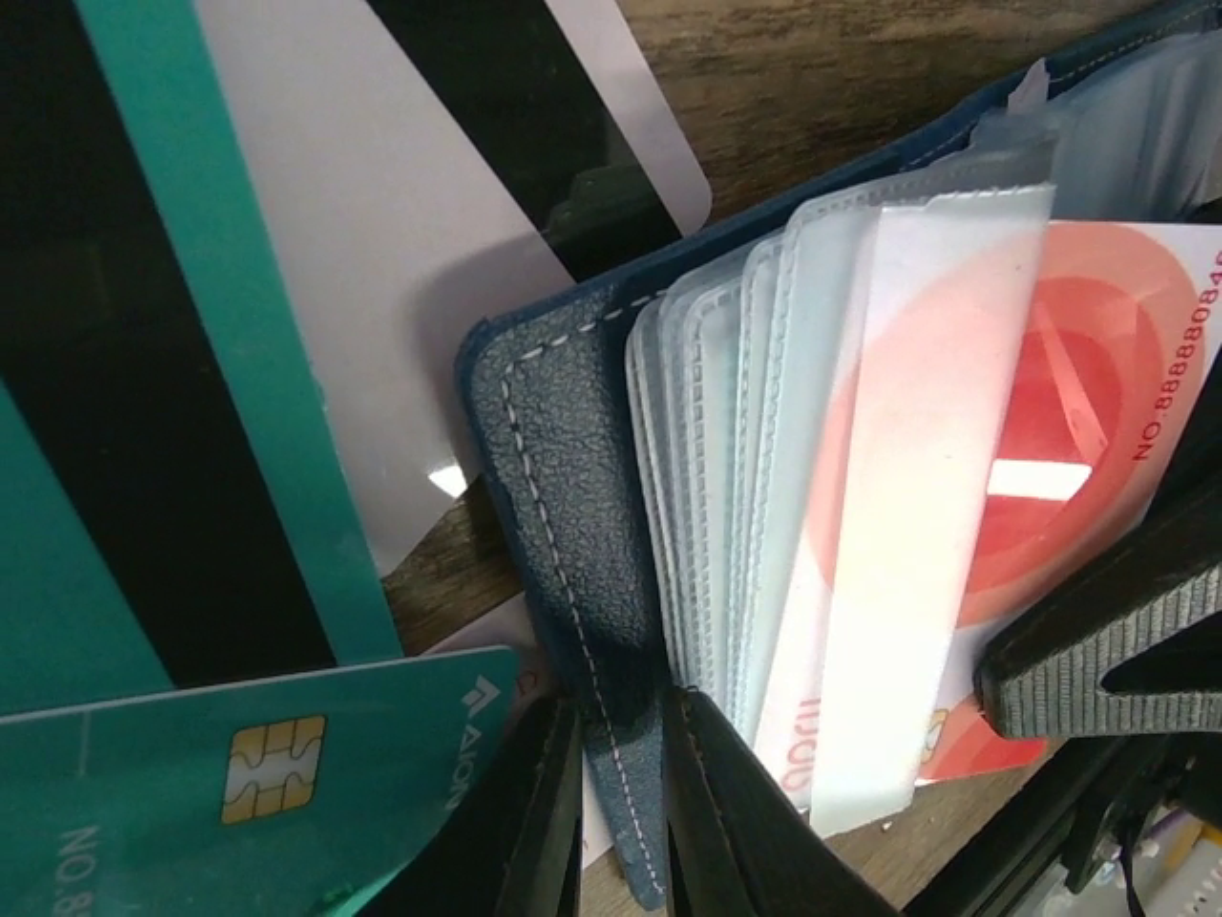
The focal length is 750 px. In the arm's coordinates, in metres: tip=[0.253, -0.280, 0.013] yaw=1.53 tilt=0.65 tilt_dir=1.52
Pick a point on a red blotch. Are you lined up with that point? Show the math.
Red blotch: at (1041, 430)
Where the gripper would land, going straight down: (615, 729)
Gap right in the image: about 0.047 m
Gap up in the image: about 0.038 m
Image right, in the arm's axes = (cos(yaw), sin(yaw)) = (cos(1.53), sin(1.53)) = (0.041, 0.999)
Image up, in the arm's axes = (-sin(yaw), cos(yaw)) = (-0.999, 0.041)
Move = gap right * image right + gap up * image up = 0.047 * (0.041, 0.999) + 0.038 * (-0.999, 0.041) = (-0.036, 0.049) m
Goal = tip + move = (0.253, -0.280) + (-0.036, 0.049) = (0.217, -0.231) m
Length of the move = sqrt((-0.036)^2 + 0.049^2) = 0.061 m
Lined up (within 0.02 m)? 0.061 >= 0.02, so no
